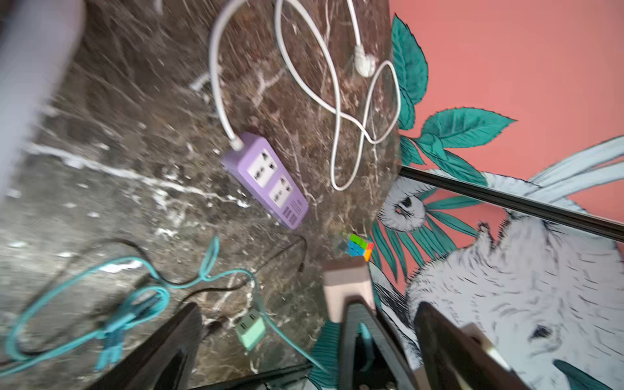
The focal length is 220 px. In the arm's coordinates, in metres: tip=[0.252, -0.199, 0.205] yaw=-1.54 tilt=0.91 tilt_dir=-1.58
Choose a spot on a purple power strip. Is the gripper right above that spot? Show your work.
Purple power strip: pixel (254, 164)
Going straight down, the gripper lands at: (139, 183)
Gap right in the picture ≈ 0.102 m
Gap up in the picture ≈ -0.007 m, after correcting for the viewing angle (in raw pixels, the point is above the landing spot)
Picture right, in the arm's axes = (cos(yaw), sin(yaw)) = (cos(-1.54), sin(-1.54)) = (0.031, -1.000)
Picture up, in the arm's axes = (-sin(yaw), cos(yaw)) = (1.000, 0.031)
Move = gap right · picture right + gap up · picture up = 0.102 · (0.031, -1.000) + (-0.007) · (1.000, 0.031) = (-0.004, -0.102) m
Goal = tip + move = (0.252, -0.199) + (-0.004, -0.102) = (0.248, -0.301) m
Length of the move = √((-0.004)² + (-0.102)²) = 0.102 m
Lined up (within 0.02 m)? 0.102 ≥ 0.02, so no
